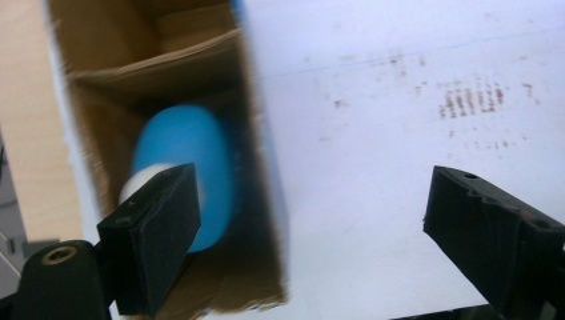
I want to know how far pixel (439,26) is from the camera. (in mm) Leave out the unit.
312
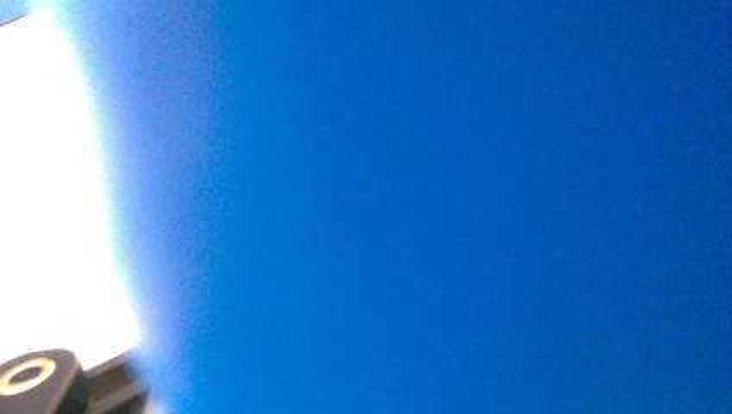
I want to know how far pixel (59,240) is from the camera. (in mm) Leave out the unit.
182
